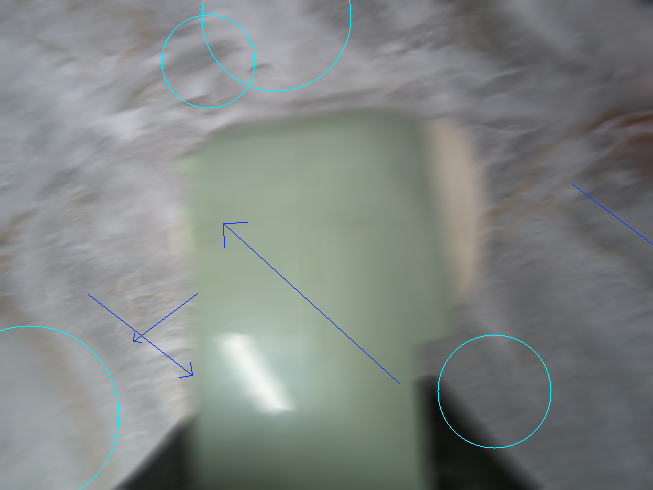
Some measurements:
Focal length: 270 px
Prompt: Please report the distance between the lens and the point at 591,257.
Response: 9.9 cm.

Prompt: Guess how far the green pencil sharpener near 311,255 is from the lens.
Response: Approximately 5.6 cm.

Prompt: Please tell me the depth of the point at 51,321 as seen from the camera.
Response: It's about 12.4 cm away.

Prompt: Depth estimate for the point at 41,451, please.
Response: Its depth is about 12.2 cm.

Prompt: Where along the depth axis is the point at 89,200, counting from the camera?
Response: 12.5 cm.

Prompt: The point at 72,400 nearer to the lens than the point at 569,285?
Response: nope

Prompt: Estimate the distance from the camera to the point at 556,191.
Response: Approximately 10.1 cm.

